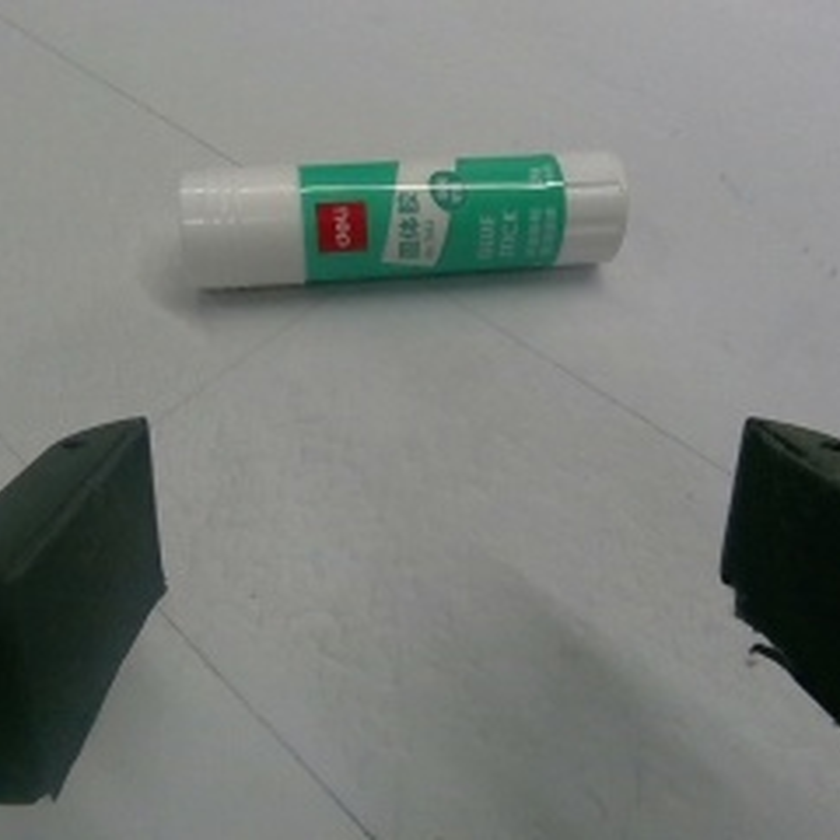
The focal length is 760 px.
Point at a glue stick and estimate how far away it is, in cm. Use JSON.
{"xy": [330, 222], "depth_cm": 16.0}
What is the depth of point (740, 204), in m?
0.198
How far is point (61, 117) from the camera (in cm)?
21.6
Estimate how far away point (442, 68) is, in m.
0.235
